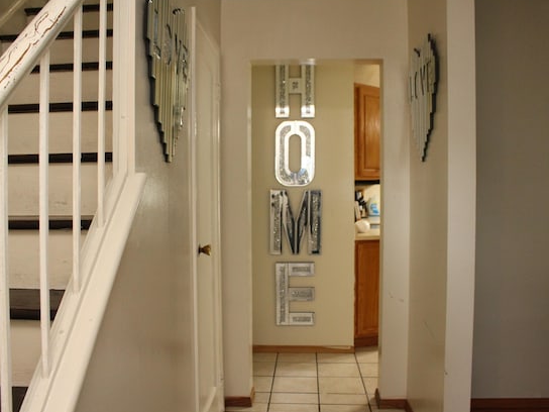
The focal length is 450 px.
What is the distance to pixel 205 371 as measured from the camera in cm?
242

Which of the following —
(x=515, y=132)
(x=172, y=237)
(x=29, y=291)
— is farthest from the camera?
(x=515, y=132)

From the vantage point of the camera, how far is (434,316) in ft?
7.44

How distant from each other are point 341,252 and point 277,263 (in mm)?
542

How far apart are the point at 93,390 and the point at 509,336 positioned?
2.49 m

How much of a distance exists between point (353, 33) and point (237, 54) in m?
0.72

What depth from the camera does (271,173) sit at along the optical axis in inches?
147

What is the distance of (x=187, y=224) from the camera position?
6.62 feet

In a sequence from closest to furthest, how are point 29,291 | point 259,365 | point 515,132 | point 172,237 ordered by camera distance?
point 29,291
point 172,237
point 515,132
point 259,365

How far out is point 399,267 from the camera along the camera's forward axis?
2.80m

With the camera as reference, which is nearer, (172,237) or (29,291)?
(29,291)

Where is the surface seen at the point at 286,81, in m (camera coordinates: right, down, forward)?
(0.09, -1.01, 3.68)

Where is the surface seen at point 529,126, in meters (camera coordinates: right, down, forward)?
(1.51, -0.47, 2.70)

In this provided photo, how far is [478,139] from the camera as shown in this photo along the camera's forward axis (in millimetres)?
2698

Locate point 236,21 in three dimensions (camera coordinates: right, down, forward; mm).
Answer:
(-233, -1131, 2796)

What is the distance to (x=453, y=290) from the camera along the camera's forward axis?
2052mm

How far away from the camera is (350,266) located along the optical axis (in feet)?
12.4

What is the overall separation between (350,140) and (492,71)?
1.26 metres

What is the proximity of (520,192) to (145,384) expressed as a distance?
7.72 ft

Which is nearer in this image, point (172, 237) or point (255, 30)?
point (172, 237)

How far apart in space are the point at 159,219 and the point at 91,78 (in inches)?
29.0

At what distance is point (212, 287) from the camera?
8.47 feet

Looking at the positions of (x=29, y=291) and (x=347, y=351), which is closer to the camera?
(x=29, y=291)
